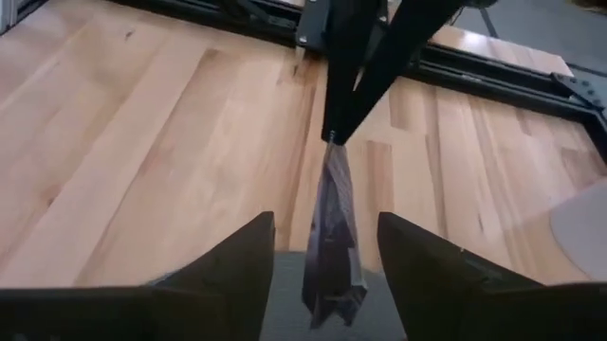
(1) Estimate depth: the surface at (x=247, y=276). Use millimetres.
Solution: Maybe 67 mm.
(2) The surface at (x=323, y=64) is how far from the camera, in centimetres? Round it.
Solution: 40 cm or so.
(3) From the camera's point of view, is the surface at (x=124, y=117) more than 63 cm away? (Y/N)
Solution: N.
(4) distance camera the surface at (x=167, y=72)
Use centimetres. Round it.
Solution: 34 cm from the camera.
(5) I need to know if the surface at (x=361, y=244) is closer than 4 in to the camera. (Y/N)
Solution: N.
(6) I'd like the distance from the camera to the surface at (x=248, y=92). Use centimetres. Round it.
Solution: I'd estimate 34 cm.
